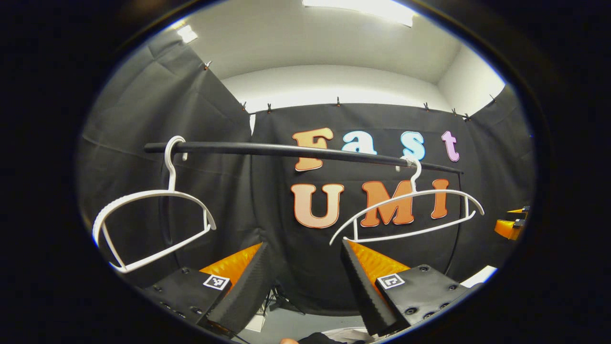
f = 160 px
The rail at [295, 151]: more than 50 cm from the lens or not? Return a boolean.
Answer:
False
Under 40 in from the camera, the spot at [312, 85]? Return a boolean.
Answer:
False
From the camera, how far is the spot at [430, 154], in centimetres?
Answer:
The camera is 76.5 cm from the spot at [430, 154].
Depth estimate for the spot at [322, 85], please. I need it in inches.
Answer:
It's roughly 86.0 in from the lens.
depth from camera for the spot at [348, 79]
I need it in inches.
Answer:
Close to 83.8 in.
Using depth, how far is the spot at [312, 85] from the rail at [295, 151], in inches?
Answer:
102.7 in
